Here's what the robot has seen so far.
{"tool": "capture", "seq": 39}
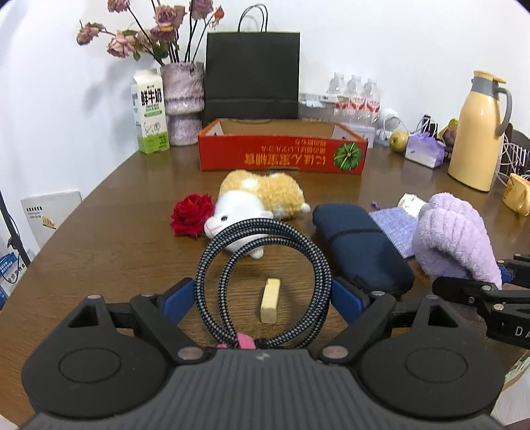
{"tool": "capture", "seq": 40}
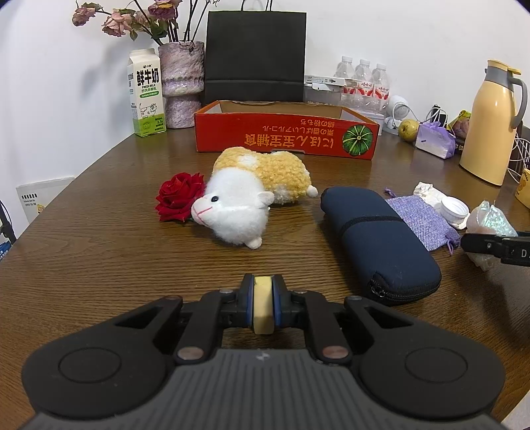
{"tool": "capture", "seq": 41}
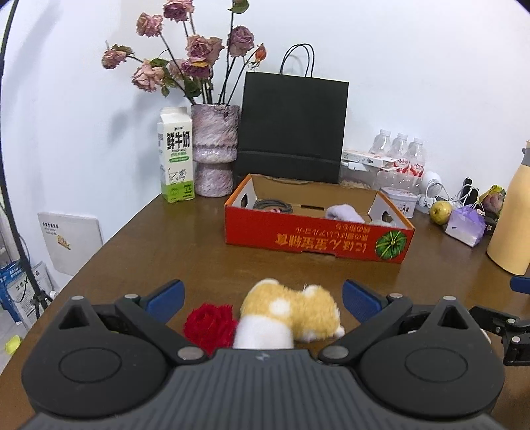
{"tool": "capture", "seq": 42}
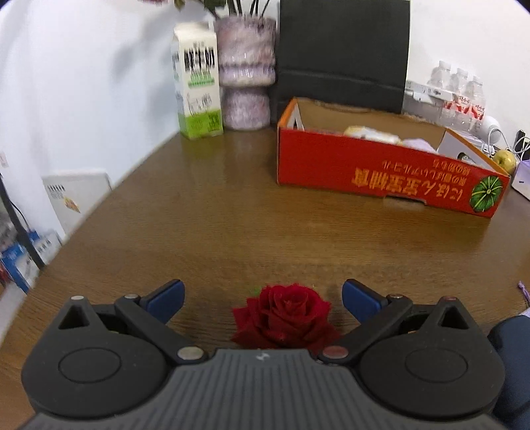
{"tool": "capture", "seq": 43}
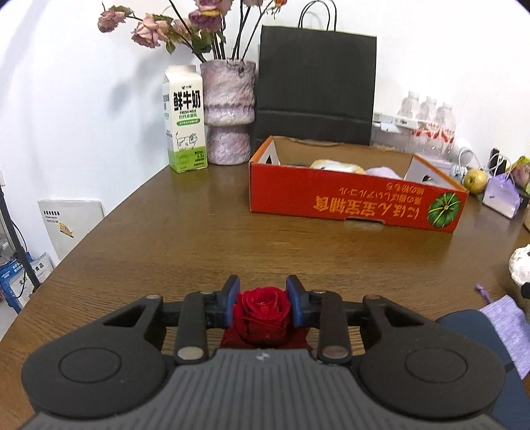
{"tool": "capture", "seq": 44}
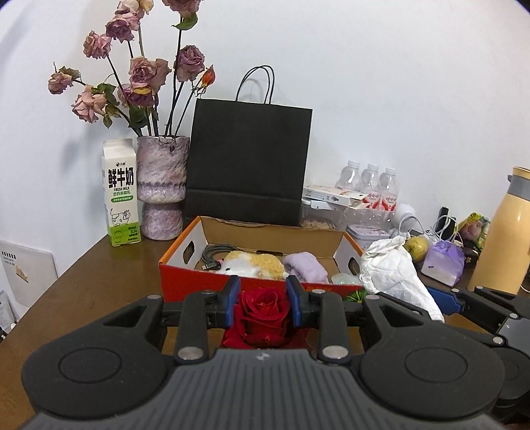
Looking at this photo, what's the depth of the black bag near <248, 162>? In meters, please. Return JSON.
{"answer_m": 0.509}

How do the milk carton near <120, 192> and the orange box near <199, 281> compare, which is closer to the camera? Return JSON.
{"answer": "orange box"}

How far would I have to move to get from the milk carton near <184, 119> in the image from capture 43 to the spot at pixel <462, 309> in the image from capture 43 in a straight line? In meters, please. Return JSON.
{"answer_m": 0.542}

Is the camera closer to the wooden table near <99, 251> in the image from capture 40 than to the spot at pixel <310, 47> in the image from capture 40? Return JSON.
{"answer": true}

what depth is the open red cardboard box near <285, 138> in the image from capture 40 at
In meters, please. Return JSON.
{"answer_m": 0.402}

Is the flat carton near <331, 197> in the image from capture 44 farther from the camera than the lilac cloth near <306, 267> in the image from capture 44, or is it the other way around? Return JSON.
{"answer": "flat carton"}

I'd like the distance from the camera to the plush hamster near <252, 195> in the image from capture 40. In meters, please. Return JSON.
{"answer_m": 0.195}

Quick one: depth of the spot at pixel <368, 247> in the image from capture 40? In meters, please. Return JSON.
{"answer_m": 0.165}

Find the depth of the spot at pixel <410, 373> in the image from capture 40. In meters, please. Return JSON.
{"answer_m": 0.044}

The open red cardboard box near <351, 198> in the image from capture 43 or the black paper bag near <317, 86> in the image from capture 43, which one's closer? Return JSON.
{"answer": "open red cardboard box"}

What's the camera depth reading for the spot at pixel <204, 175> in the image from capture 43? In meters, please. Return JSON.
{"answer_m": 0.485}

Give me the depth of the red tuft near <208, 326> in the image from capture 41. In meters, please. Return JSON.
{"answer_m": 0.212}

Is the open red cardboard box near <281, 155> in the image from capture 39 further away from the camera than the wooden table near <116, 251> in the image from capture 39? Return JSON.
{"answer": true}

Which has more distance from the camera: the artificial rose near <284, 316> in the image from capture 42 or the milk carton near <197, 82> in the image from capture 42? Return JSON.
{"answer": "milk carton"}

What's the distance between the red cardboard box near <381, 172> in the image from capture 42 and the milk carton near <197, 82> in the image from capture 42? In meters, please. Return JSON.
{"answer_m": 0.344}

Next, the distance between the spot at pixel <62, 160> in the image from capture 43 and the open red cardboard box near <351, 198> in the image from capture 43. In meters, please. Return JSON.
{"answer_m": 0.949}

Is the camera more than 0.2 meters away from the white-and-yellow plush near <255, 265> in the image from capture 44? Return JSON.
{"answer": true}

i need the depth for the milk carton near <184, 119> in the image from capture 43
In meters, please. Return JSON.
{"answer_m": 0.455}

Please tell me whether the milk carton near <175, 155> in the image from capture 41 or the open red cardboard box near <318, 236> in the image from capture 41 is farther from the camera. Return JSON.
{"answer": "milk carton"}

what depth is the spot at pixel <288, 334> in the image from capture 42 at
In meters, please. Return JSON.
{"answer_m": 0.107}

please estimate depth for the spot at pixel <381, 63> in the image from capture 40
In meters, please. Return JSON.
{"answer_m": 0.622}

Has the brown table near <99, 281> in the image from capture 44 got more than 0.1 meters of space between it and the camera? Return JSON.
{"answer": true}

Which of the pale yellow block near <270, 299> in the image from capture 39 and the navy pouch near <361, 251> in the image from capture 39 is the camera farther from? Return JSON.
{"answer": "navy pouch"}

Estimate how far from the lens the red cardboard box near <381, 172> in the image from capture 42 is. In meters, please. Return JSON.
{"answer_m": 0.250}

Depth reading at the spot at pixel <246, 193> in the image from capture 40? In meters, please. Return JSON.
{"answer_m": 0.195}

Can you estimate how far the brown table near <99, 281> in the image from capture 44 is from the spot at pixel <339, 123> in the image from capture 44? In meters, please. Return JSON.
{"answer_m": 0.656}

